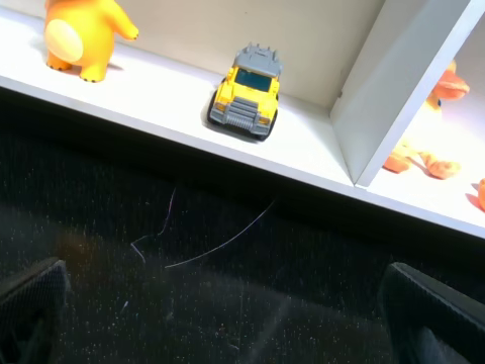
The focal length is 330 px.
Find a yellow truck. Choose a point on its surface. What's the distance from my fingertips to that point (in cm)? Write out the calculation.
Where the fingertips would meet: at (205, 303), depth ≈ 9.6 cm
Yellow truck: at (244, 106), depth ≈ 29.1 cm
Forward = object depth − fingertip depth = 29.1 − 9.6 = 19.5 cm
Right of the fingertips ≈ 3.5 cm
Down from the fingertips ≈ -10.3 cm
Total distance = √(forward² + right² + down²) = √(19.5² + 3.5² + (-10.3)²) = 22.3 cm
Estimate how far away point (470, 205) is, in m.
0.323
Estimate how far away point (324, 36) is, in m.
0.402
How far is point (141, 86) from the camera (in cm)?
36.1
